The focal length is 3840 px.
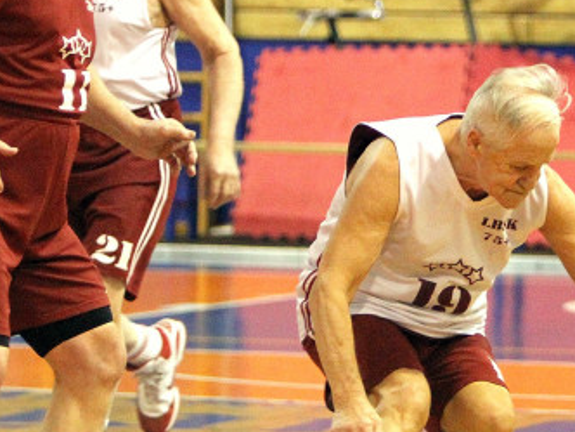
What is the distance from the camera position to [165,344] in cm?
1174

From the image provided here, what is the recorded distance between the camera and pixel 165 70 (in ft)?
36.0

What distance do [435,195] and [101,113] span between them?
125 centimetres

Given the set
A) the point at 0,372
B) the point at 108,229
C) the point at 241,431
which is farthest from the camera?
the point at 241,431

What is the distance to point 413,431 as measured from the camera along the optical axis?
25.7 ft

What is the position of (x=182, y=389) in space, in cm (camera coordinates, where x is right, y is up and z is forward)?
(-40, -66, 1473)

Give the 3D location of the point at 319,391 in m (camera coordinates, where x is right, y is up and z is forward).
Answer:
(0.12, -0.66, 14.60)

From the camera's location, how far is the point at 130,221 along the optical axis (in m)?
10.5

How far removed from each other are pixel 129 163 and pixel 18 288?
8.09ft

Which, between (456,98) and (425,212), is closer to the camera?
(425,212)

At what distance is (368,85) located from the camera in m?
26.8

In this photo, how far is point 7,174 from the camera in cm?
808

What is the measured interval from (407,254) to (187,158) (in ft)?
3.31

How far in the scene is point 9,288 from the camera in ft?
26.9

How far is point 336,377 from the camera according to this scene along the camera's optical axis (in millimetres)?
7579

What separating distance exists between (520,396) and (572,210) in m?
6.44

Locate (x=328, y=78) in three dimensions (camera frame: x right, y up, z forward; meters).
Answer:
(0.29, 0.96, 27.12)

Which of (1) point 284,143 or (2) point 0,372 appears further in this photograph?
(1) point 284,143

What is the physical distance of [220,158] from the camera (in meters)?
9.64

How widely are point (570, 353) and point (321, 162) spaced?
9771 mm

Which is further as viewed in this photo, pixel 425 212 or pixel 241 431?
pixel 241 431

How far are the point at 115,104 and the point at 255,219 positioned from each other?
1820 centimetres

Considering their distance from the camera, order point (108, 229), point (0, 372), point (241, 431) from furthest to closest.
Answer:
point (241, 431) > point (108, 229) > point (0, 372)
